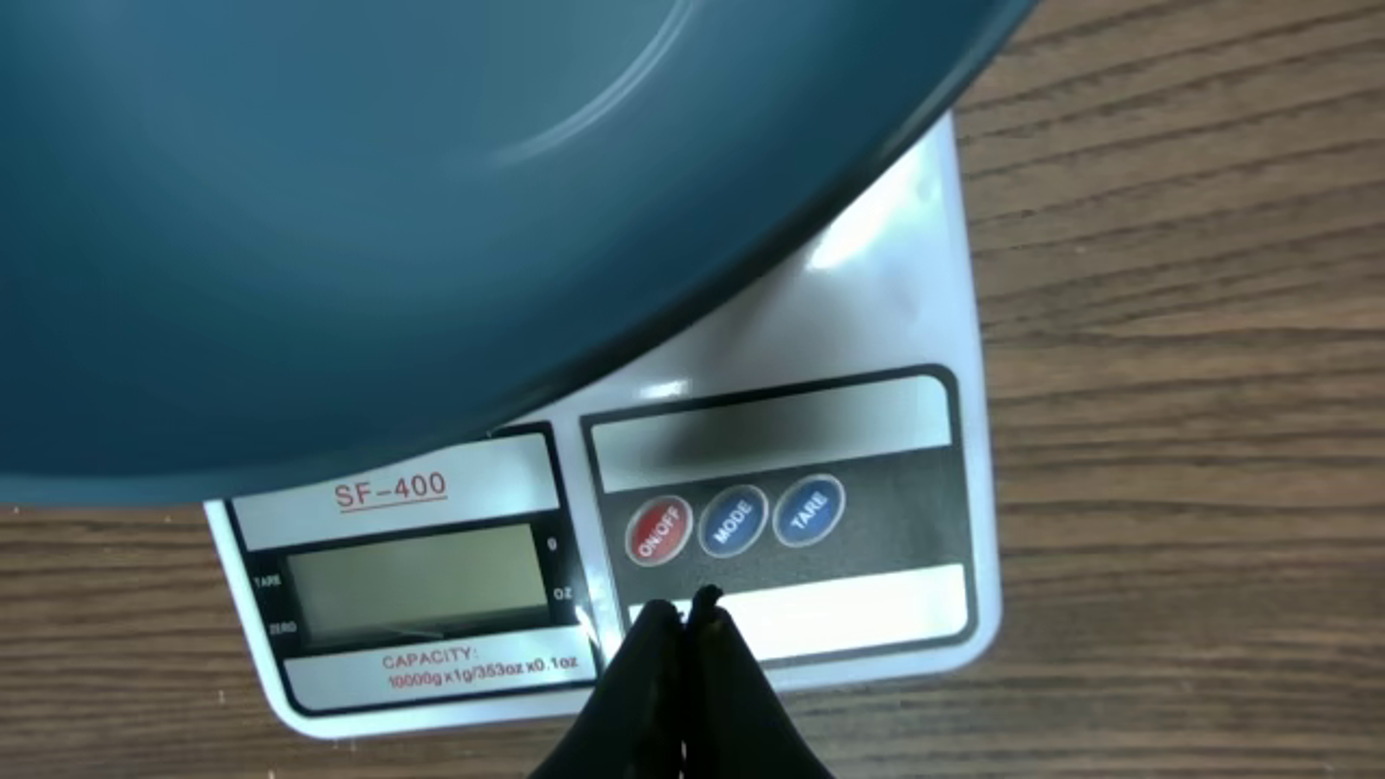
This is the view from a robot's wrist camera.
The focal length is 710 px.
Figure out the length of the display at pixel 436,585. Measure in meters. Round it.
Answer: 0.05 meters
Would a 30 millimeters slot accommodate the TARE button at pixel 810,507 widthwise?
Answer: yes
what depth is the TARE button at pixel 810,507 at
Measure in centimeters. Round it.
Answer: 13 centimeters
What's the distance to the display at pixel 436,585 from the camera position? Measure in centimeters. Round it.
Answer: 14 centimeters
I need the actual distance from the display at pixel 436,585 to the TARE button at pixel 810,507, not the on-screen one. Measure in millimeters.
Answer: 75 millimeters
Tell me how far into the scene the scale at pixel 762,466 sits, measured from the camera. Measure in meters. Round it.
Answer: 0.13 meters
